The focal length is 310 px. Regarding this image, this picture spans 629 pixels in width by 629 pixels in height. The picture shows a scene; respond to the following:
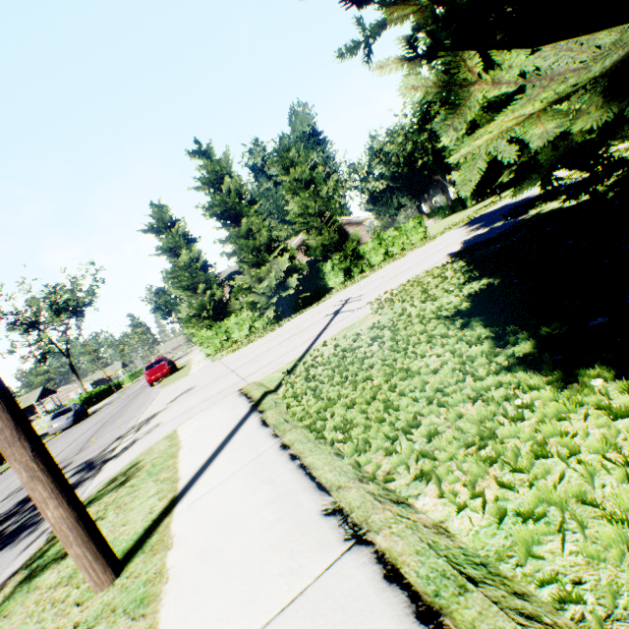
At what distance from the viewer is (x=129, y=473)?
490cm

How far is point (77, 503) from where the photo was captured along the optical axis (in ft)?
7.86

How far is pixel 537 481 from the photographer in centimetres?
160

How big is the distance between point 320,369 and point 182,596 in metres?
3.78

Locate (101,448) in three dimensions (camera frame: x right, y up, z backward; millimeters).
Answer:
(-5878, -3706, -8688)

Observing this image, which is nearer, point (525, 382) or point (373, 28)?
point (373, 28)

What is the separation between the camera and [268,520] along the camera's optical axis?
2.20 m

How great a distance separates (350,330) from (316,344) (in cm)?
95

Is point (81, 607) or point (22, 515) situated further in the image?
point (22, 515)

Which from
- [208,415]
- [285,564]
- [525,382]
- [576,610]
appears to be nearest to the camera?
[576,610]

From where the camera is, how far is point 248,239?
1967 centimetres

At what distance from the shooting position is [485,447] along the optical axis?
1.96m

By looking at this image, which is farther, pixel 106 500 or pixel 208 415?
pixel 208 415

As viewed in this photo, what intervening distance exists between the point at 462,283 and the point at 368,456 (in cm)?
471

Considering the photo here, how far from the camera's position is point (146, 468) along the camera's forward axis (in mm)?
4695

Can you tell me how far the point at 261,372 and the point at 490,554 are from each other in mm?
6712

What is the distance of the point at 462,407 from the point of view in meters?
2.49

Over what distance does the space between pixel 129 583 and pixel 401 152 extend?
68.7 meters

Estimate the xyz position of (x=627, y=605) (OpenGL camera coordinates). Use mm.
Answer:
(1037, -965, -1042)

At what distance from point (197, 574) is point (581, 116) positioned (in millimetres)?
3156

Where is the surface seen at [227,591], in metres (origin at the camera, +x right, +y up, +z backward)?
(-0.50, -1.57, -1.79)

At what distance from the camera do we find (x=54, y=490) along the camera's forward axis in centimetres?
231

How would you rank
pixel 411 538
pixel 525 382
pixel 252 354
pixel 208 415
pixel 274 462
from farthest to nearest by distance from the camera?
1. pixel 252 354
2. pixel 208 415
3. pixel 274 462
4. pixel 525 382
5. pixel 411 538
